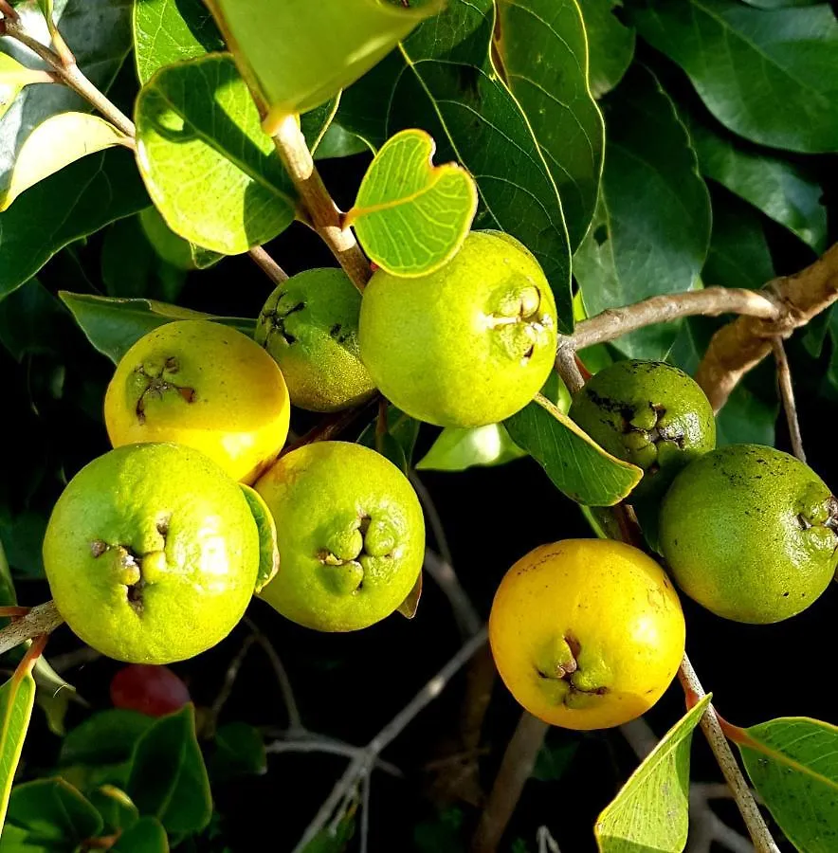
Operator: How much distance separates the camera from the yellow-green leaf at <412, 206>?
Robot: 18.9cm.
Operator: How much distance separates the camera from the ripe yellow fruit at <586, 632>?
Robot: 22.9cm.
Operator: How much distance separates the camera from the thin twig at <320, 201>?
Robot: 20.1cm.
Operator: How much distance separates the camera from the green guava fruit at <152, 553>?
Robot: 19.2cm.
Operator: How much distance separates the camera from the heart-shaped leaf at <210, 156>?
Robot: 19.4cm.
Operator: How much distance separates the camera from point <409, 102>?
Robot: 25.5cm.
